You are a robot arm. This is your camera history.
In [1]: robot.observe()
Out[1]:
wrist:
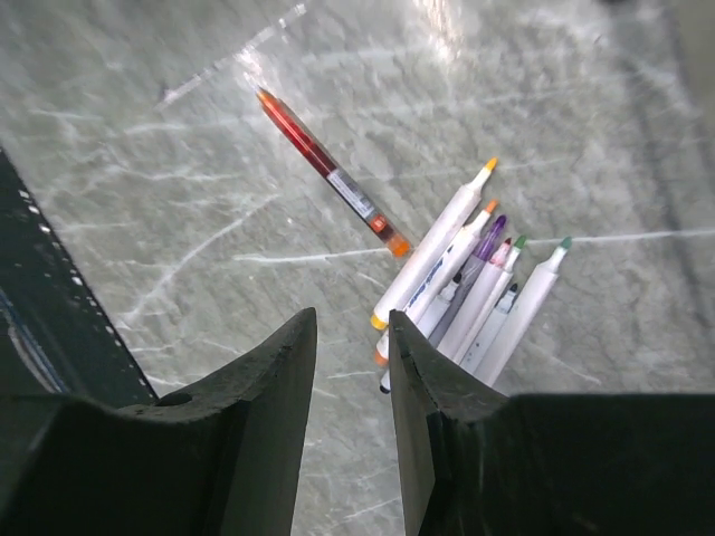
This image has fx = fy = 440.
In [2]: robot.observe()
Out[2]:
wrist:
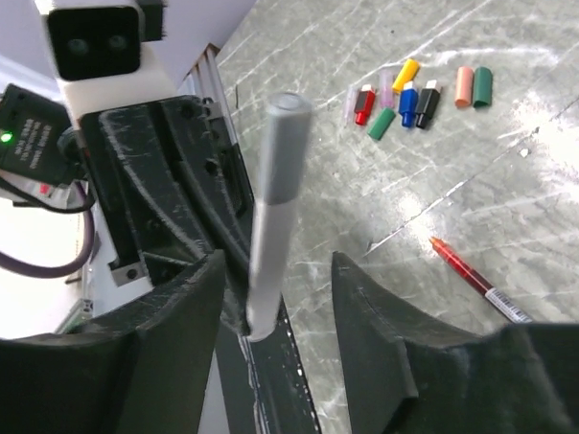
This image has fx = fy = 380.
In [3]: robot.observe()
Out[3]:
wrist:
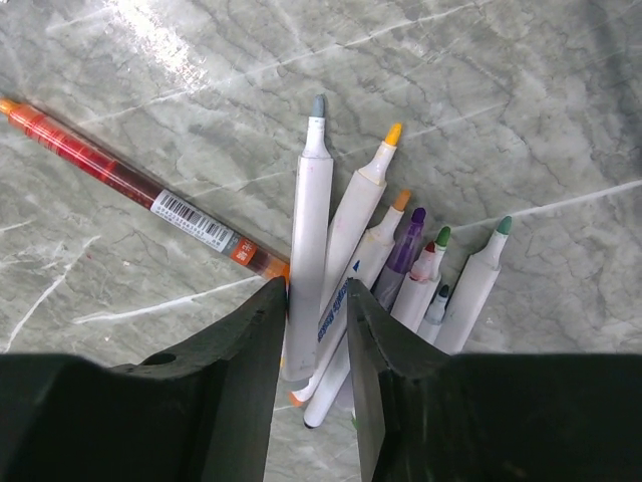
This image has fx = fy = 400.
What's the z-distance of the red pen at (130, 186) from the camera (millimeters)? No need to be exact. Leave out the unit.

140

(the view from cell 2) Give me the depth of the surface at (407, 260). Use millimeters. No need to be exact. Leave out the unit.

308

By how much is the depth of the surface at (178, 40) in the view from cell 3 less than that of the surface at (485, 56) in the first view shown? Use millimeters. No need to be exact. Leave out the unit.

92

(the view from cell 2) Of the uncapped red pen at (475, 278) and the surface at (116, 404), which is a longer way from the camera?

uncapped red pen at (475, 278)

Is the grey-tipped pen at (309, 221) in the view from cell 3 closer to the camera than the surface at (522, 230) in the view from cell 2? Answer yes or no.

Yes

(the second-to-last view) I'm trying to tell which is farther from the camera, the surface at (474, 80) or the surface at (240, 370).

surface at (240, 370)

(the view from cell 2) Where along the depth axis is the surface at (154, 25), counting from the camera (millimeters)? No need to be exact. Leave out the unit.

189

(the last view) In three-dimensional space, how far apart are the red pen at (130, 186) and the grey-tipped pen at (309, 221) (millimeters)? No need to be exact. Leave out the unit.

65

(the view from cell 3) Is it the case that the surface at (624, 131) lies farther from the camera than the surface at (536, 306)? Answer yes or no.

No

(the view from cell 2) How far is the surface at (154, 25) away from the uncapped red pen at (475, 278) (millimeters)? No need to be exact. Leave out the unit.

252

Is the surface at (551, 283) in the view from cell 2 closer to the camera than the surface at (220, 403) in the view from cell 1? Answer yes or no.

No

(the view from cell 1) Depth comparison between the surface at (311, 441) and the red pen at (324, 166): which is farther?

surface at (311, 441)

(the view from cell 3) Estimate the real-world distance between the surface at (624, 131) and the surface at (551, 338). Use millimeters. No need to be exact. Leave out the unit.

92

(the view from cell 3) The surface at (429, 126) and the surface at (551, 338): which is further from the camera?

surface at (551, 338)

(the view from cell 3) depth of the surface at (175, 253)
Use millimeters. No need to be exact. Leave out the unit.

160

